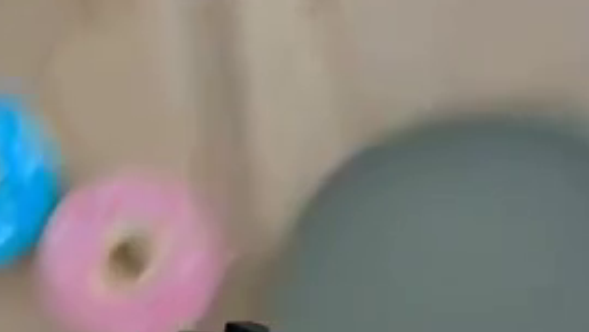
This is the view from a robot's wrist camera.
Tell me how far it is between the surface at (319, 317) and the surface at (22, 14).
~21.1 centimeters

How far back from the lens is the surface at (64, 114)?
~34.0 centimeters

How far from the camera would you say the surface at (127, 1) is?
~35.5 centimeters

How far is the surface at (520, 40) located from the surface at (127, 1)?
~18.9 centimeters

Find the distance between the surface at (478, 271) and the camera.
~33.5 centimeters

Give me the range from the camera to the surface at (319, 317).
~32.4 centimeters

